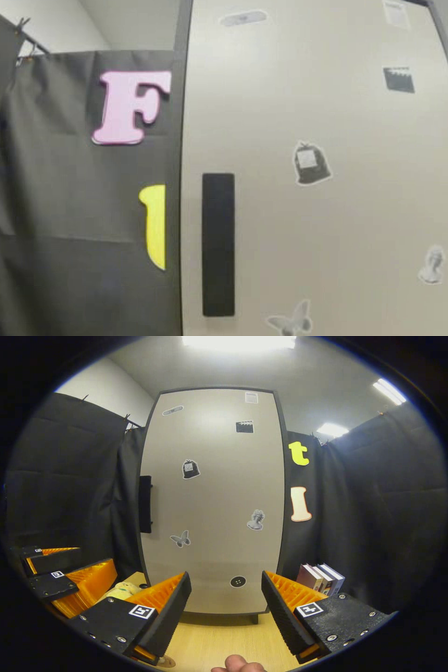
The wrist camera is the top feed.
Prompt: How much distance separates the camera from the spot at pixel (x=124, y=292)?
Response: 101.8 cm

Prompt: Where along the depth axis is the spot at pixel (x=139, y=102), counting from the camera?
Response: 129.2 cm

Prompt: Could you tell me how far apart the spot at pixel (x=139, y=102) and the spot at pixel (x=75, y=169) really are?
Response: 37.7 cm

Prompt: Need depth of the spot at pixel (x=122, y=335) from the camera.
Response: 96.6 cm

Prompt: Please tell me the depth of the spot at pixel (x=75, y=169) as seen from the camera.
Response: 115.1 cm

